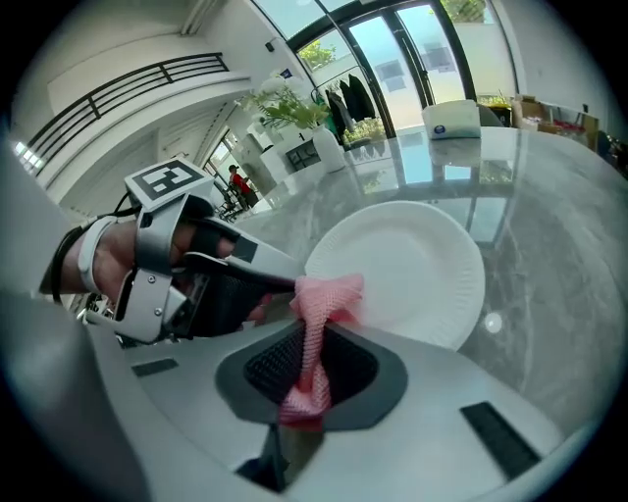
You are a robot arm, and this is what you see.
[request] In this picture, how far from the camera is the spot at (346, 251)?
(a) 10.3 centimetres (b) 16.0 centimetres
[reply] b
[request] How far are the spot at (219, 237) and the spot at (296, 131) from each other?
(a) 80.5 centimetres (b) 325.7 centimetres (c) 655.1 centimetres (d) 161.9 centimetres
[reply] b
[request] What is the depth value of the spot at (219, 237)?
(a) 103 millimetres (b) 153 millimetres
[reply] a
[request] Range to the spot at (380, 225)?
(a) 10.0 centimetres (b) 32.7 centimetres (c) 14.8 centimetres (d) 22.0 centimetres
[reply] c
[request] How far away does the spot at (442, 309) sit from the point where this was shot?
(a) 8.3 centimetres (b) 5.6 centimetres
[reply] a
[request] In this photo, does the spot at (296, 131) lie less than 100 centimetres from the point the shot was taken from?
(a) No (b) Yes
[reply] a
